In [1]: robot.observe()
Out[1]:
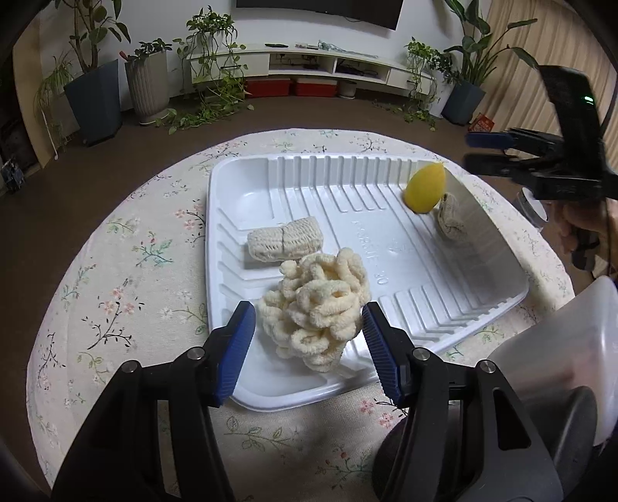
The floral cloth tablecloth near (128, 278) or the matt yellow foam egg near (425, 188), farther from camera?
matt yellow foam egg

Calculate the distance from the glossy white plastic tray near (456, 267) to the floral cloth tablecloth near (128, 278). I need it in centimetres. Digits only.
29.5

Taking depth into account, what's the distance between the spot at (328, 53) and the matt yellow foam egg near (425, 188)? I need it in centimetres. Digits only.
168.1

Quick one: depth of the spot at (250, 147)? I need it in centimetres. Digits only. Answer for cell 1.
26.7

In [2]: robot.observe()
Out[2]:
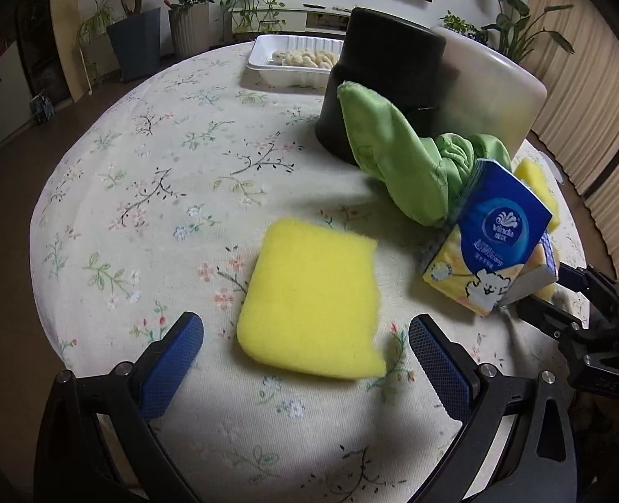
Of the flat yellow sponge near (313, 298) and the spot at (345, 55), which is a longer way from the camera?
spot at (345, 55)

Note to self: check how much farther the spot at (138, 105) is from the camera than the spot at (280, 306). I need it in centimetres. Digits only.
11.7

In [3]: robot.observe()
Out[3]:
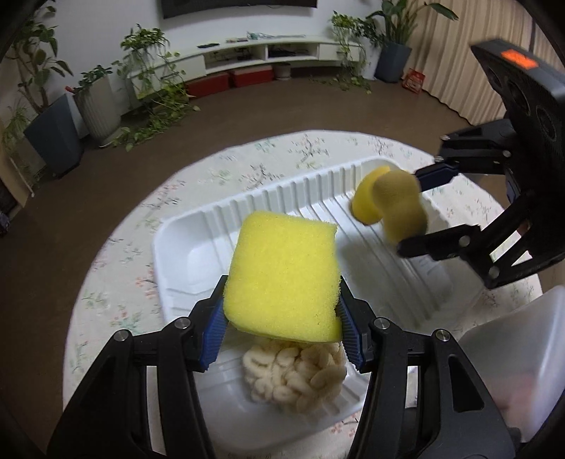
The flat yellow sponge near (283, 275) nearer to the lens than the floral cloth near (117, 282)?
Yes

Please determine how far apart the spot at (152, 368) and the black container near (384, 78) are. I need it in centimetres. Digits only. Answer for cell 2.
18.8

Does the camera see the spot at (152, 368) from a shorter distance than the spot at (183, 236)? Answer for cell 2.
Yes

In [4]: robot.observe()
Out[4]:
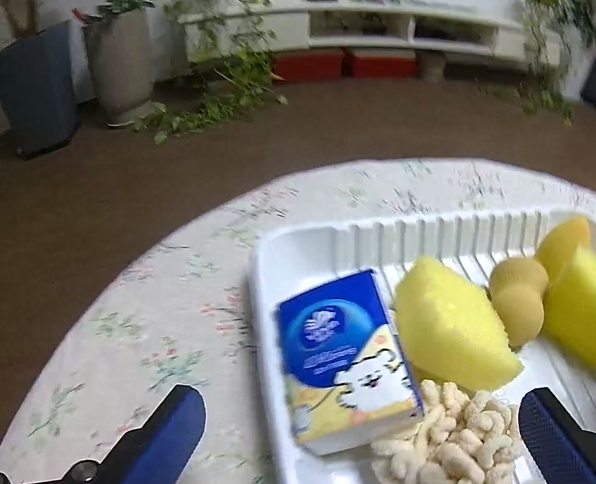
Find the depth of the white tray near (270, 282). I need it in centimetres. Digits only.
21.6

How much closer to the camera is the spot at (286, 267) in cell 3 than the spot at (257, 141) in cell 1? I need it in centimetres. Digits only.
17.6

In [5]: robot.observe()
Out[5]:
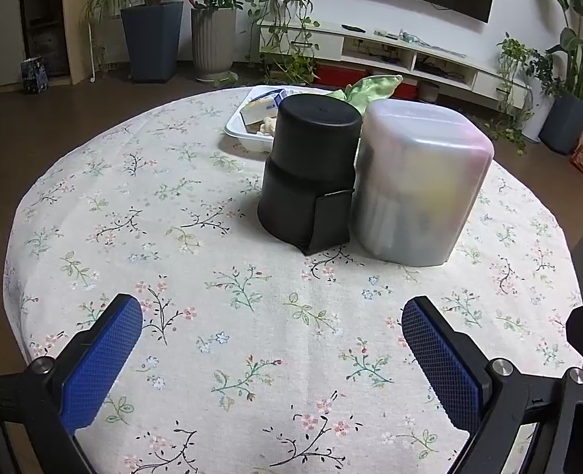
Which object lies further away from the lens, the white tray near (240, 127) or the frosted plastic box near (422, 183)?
white tray

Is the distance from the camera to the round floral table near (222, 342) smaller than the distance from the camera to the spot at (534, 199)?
Yes

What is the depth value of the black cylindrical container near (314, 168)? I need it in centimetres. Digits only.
23.6

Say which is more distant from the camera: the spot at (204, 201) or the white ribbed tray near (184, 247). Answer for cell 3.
spot at (204, 201)

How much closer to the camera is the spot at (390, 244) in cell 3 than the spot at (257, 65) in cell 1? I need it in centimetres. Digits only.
97.1

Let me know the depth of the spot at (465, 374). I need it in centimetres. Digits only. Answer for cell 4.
15.9

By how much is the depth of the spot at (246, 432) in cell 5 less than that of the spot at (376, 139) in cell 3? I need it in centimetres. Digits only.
14.9

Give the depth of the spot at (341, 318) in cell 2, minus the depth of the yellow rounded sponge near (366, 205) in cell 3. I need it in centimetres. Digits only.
-10.0

